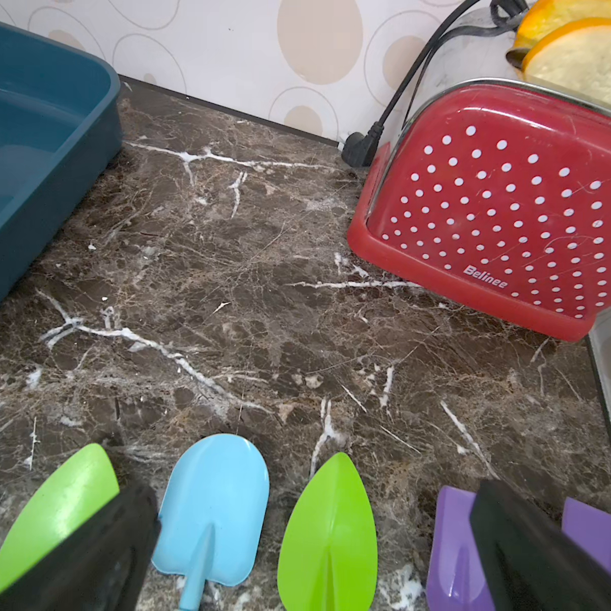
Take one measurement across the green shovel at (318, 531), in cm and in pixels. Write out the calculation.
Actual size ~ 6.8 cm
Edge pixels: (285, 531), (376, 531)
Size in the image = 376 - 285 = 91 px
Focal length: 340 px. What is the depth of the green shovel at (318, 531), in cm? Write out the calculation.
Depth = focal length * actual size / size in the image = 340 * 6.8 / 91 = 25.4 cm
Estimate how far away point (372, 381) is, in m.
0.323
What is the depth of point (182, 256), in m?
0.346
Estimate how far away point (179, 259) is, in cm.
34.3
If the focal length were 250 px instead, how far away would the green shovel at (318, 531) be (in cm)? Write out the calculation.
Depth = focal length * actual size / size in the image = 250 * 6.8 / 91 = 18.7 cm
